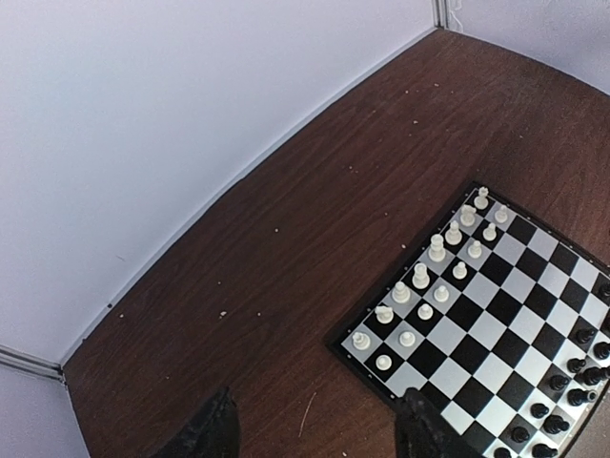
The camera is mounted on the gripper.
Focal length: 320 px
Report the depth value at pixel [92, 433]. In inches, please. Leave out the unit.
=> 14.8
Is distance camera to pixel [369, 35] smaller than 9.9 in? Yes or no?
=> no
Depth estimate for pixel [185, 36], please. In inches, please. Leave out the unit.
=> 14.1
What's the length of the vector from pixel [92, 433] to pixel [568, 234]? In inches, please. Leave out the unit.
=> 29.9
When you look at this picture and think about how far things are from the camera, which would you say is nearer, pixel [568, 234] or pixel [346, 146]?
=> pixel [568, 234]
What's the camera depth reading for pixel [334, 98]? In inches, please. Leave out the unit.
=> 22.5
